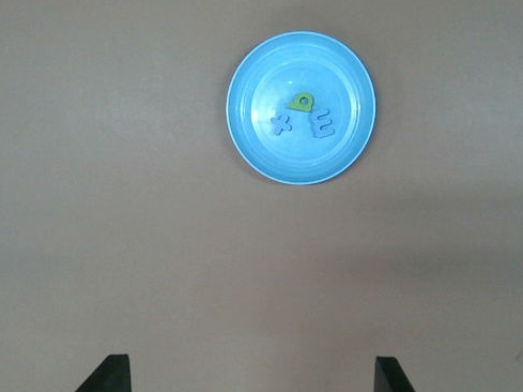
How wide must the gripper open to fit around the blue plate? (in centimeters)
19.9
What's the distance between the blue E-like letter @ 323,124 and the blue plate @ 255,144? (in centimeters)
9.7
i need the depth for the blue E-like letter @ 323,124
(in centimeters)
56.7
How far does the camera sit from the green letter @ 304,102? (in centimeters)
56.4
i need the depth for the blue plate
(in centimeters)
57.1
